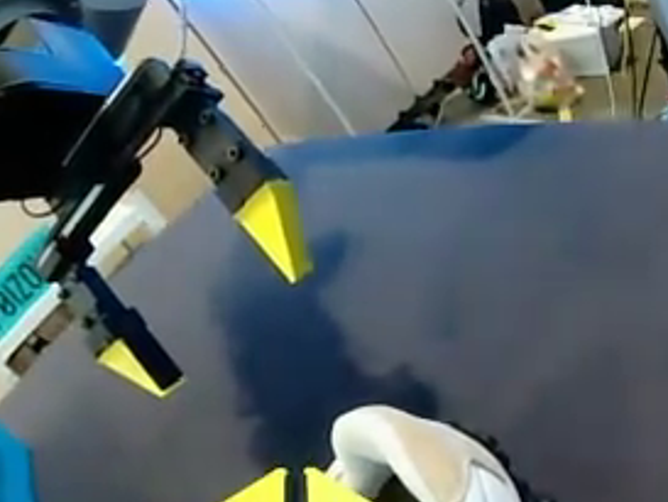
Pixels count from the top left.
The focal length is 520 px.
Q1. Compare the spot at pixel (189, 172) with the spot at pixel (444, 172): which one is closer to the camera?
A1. The spot at pixel (444, 172).

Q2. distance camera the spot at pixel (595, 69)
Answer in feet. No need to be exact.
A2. The camera is 7 ft from the spot at pixel (595, 69).

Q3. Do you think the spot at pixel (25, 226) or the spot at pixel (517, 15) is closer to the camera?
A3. I'd say the spot at pixel (25, 226).

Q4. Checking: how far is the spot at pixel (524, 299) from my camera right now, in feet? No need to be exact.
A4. Its depth is about 1 ft.

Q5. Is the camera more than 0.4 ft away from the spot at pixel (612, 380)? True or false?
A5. true

